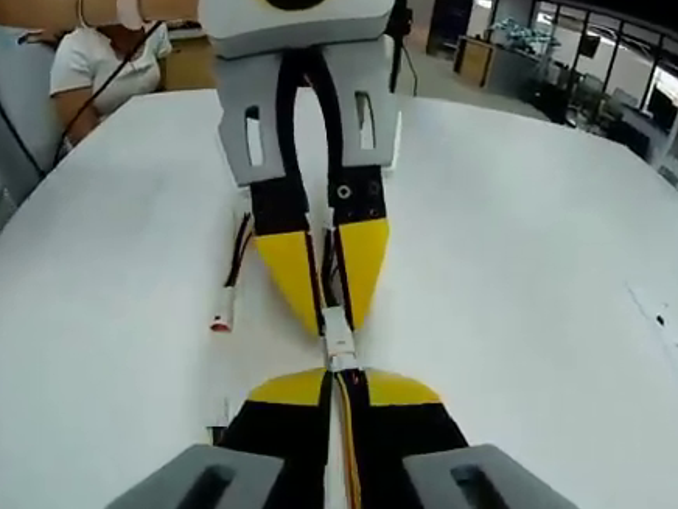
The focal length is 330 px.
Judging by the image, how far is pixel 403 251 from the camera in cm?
22.4

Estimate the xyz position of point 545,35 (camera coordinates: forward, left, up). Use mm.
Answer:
(3567, -3316, 3392)

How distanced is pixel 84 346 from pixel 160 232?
0.332 feet

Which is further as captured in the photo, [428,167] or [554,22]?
[554,22]

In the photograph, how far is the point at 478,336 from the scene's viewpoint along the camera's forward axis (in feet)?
0.577

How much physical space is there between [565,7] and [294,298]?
6418 millimetres

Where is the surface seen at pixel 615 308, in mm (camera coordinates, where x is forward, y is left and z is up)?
(196, -225, -51)

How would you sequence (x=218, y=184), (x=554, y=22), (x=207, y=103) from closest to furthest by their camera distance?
(x=218, y=184) → (x=207, y=103) → (x=554, y=22)

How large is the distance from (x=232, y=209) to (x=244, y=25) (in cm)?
15.8

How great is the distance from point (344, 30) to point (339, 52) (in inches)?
0.55

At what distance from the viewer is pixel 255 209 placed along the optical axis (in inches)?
5.25

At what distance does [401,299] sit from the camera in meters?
0.193

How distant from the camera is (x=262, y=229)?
0.438 ft

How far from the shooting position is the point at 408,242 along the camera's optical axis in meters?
0.231

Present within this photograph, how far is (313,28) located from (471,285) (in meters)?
0.177

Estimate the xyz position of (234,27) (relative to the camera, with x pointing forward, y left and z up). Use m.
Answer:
(0.096, 0.039, 0.084)

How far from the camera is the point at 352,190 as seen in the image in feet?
0.442

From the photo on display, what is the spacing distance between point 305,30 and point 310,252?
0.298ft

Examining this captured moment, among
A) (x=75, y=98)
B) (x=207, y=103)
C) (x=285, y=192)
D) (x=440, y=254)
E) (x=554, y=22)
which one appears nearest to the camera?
(x=285, y=192)

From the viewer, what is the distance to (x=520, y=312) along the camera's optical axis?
7.51 inches

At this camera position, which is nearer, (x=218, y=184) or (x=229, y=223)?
(x=229, y=223)

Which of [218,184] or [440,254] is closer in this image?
[440,254]

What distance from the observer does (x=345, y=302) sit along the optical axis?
145 millimetres
